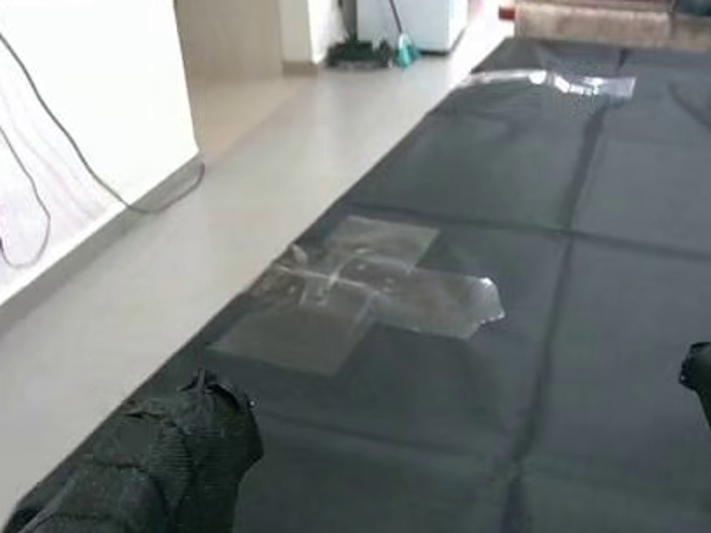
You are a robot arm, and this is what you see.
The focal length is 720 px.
- measured depth of the point at <417, 437> (cm): 25.9
- measured depth of the point at <664, 90> (cm): 67.3
- measured depth of the point at <559, 260> (cm): 37.7
- measured depth of the point at <463, 106> (cm): 63.3
- measured depth of the point at <249, 304> (cm): 34.4
- measured depth of the point at <683, 137> (cm): 54.7
- the point at <596, 90> camera range (cm): 67.3
